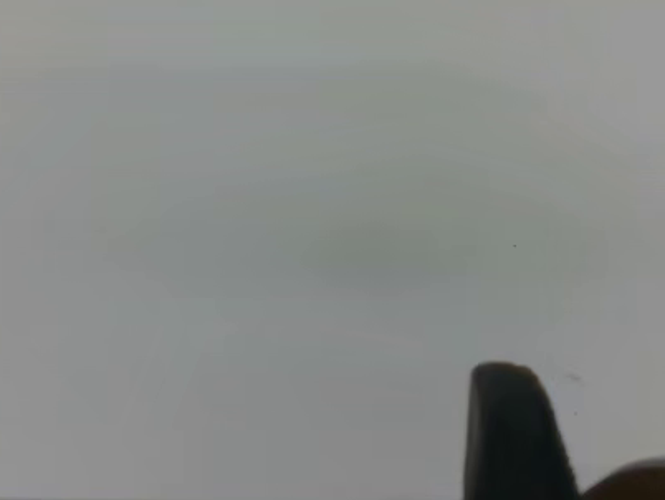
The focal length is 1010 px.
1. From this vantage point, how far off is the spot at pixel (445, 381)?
Looks like 0.469 m.
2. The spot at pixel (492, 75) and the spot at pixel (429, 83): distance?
roughly 0.034 m
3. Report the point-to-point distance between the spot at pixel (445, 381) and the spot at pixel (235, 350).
Around 0.099 m, point to point.
